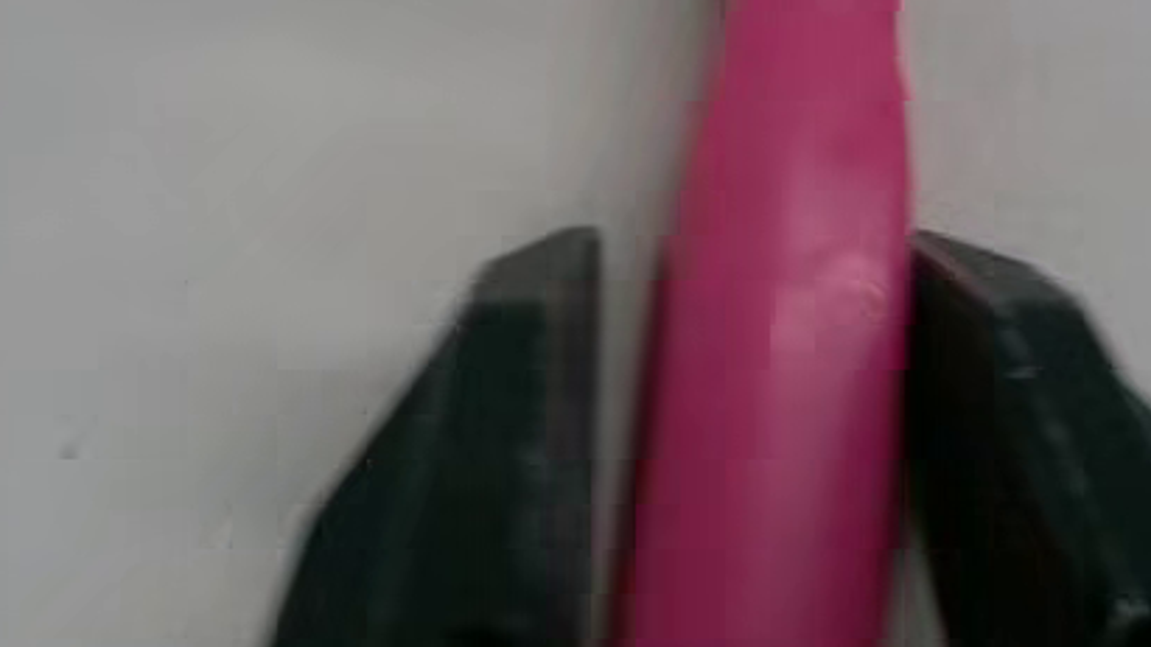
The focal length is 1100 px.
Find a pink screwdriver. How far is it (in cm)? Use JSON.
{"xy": [779, 404], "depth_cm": 8.0}
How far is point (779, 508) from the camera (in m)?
0.078
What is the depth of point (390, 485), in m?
0.065
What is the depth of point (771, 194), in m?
0.087
